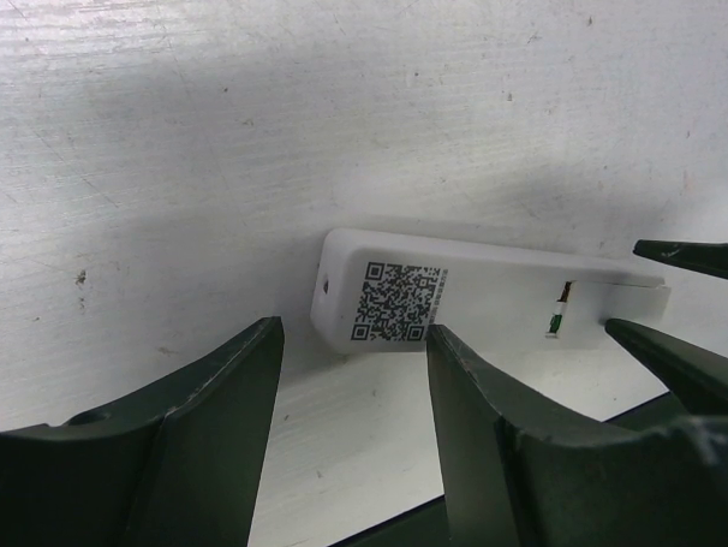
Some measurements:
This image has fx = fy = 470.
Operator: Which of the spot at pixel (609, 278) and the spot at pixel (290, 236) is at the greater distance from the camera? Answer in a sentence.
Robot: The spot at pixel (609, 278) is more distant.
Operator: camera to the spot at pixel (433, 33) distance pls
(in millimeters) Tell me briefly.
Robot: 142 millimeters, roughly.
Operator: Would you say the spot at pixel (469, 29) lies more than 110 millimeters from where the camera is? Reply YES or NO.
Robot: YES
